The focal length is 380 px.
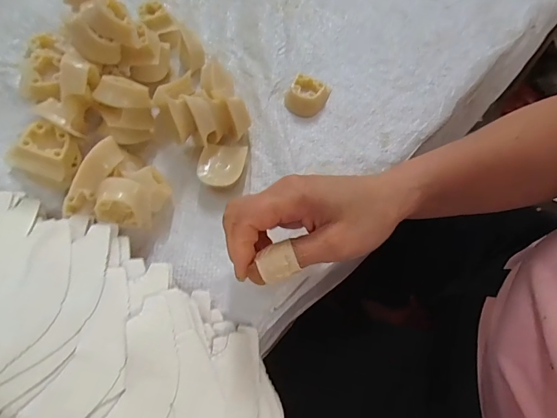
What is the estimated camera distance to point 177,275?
0.987 feet

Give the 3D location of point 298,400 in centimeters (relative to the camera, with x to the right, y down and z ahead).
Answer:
(1.9, 17.2, 33.3)

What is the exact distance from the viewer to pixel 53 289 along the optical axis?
10.34 inches

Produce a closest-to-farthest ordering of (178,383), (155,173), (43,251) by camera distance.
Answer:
(178,383) < (43,251) < (155,173)

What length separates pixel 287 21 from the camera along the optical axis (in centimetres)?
42.9

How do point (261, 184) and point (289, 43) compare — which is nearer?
point (261, 184)

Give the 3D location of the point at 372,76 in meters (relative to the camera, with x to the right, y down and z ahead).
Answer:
(0.100, -0.139, 0.393)

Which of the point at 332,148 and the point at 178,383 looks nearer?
the point at 178,383

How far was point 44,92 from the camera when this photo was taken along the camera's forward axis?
0.332m

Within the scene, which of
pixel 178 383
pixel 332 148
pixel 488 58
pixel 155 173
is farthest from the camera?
pixel 488 58

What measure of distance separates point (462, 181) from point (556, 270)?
0.106 m

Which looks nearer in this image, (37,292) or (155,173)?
(37,292)

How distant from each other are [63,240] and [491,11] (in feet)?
1.648

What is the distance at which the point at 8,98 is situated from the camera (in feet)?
1.294

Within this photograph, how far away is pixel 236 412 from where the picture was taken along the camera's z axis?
24.6cm

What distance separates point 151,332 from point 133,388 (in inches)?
1.33

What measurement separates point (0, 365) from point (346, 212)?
0.750ft

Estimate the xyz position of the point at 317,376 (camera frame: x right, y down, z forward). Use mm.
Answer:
(38, 156, 344)

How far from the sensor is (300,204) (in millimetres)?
218

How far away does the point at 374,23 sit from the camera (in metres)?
0.428

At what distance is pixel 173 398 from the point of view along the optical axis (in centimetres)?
24.0

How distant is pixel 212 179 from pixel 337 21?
250mm

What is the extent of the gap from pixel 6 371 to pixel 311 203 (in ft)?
0.690
